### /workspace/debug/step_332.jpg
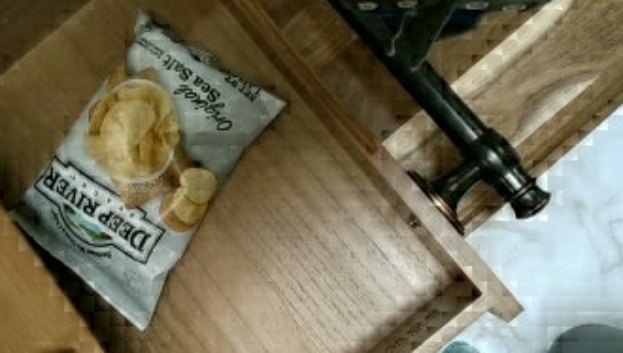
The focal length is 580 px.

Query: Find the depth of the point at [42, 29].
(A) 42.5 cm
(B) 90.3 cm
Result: (A)
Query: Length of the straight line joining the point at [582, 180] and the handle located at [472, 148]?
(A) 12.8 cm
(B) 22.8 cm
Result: (A)
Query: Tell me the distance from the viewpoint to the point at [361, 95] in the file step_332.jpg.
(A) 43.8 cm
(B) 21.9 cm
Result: (A)
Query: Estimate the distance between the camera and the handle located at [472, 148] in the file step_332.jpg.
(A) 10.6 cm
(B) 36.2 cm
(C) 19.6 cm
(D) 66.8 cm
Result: (B)
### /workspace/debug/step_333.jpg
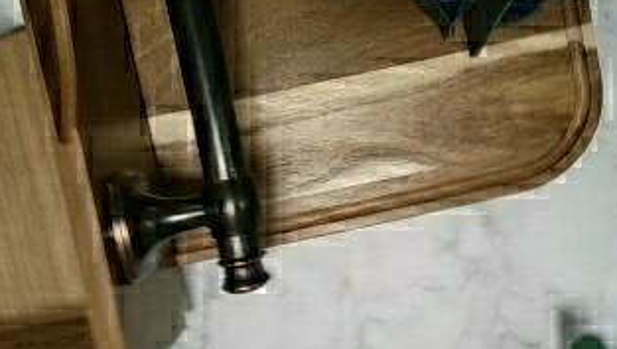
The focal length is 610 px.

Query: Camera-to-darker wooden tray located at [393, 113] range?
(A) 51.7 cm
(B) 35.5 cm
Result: (B)
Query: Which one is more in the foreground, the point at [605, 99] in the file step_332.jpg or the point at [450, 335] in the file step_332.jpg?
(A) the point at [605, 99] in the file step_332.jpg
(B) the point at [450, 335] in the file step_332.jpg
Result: (B)
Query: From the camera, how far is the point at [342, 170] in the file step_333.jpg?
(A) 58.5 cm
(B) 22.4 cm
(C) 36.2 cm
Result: (C)
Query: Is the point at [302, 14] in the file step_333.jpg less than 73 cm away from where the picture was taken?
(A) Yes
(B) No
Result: (A)
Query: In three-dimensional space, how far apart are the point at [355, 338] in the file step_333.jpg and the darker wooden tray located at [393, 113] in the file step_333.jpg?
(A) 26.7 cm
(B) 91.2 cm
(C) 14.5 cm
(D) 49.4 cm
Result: (C)
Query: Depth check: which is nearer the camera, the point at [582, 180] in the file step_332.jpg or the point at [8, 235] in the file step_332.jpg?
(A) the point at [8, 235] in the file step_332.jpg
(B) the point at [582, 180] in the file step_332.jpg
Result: (A)
